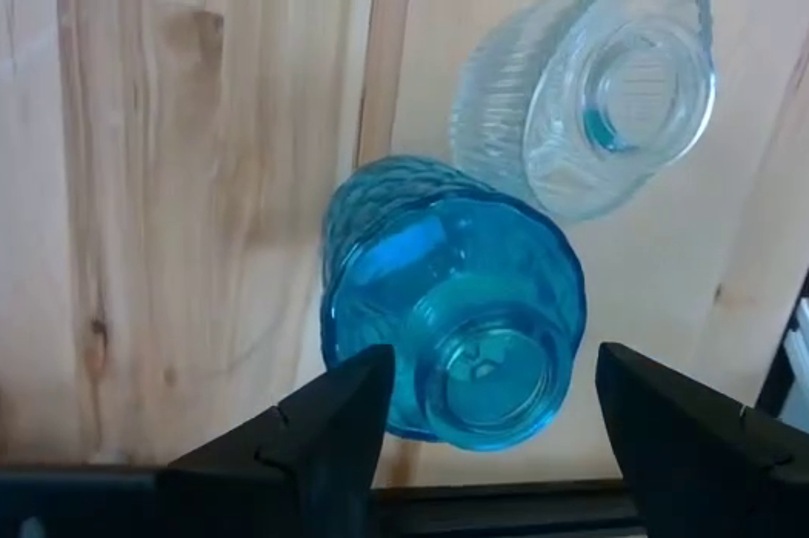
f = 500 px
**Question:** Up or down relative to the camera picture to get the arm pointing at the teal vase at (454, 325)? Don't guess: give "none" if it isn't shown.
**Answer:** up

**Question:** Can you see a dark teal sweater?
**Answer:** no

